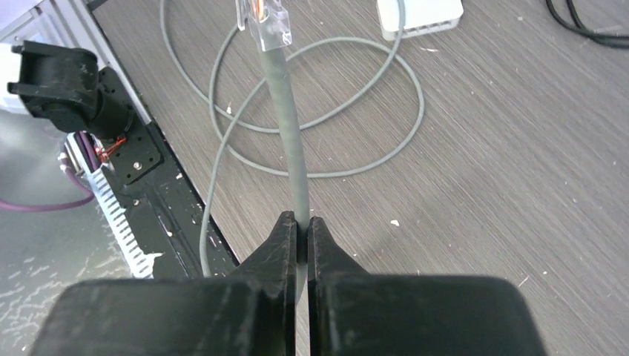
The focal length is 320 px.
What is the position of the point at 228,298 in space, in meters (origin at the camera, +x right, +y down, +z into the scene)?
(-0.008, 0.012, 0.033)

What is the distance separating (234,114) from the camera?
462mm

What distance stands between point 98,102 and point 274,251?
0.418m

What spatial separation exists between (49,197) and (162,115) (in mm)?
215

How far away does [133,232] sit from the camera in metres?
0.444

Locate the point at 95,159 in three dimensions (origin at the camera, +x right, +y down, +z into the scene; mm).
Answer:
(-330, -35, 487)

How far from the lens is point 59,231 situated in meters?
0.465

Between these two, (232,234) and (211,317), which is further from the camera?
(232,234)

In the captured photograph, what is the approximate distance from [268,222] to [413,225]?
18.2cm

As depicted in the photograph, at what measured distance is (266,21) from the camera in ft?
0.246

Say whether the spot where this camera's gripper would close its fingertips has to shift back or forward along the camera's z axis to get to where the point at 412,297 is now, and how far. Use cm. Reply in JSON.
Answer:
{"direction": "back", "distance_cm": 11.6}

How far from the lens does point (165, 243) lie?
0.434m

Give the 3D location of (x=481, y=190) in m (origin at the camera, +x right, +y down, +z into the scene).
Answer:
(0.206, 0.011, 0.385)

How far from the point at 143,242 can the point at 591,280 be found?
545 millimetres

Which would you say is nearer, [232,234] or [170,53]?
[232,234]

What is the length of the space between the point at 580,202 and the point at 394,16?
1.054ft

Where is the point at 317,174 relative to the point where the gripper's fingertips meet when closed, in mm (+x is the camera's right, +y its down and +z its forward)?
(11, -28, 269)

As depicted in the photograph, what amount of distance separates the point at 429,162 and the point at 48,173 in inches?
22.15

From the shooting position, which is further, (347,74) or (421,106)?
(347,74)

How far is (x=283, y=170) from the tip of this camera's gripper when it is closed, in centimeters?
28.5

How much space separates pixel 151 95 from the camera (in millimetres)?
493

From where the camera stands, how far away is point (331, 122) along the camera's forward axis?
0.435 meters

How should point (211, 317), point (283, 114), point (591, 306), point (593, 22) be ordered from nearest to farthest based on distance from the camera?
point (211, 317)
point (283, 114)
point (591, 306)
point (593, 22)

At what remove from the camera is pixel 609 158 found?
1.210 ft

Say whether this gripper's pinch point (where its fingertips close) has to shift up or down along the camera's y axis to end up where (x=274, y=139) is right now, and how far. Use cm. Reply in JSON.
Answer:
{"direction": "up", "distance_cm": 7.7}

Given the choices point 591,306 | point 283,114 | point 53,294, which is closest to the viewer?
point 283,114

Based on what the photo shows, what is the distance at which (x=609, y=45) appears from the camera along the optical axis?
15.51 inches
